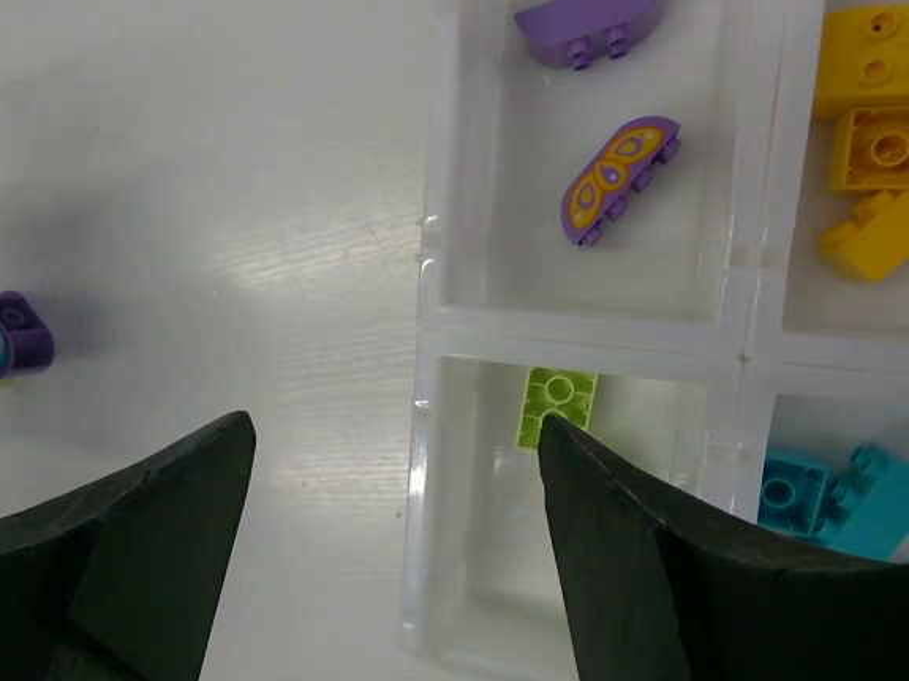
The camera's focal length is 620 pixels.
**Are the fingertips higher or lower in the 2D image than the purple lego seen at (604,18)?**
lower

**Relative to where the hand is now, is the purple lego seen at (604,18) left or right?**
right

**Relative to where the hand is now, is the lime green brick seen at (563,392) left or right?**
right

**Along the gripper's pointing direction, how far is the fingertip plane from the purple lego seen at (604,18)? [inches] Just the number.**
7.4

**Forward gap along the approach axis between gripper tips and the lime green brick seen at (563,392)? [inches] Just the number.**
3.5

